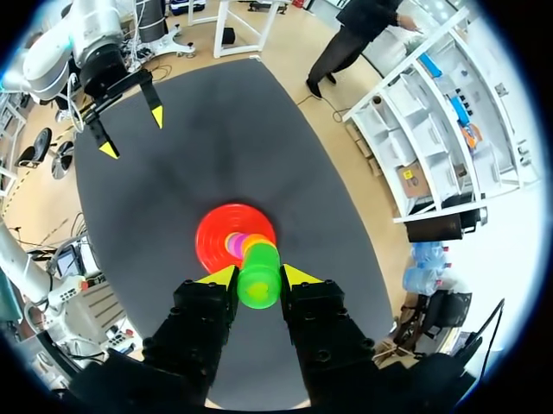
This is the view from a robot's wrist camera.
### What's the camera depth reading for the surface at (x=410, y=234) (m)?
The depth of the surface at (x=410, y=234) is 1.42m.

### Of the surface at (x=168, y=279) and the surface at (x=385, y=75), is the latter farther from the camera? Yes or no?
yes

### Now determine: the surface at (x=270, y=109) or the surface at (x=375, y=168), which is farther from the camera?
In this photo, of the surface at (x=270, y=109) and the surface at (x=375, y=168), the more distant one is the surface at (x=375, y=168).

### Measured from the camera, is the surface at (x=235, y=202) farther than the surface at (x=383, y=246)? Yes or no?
no

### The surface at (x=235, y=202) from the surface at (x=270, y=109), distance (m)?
In the real scene, the surface at (x=235, y=202) and the surface at (x=270, y=109) are separated by 0.28m, point to point.

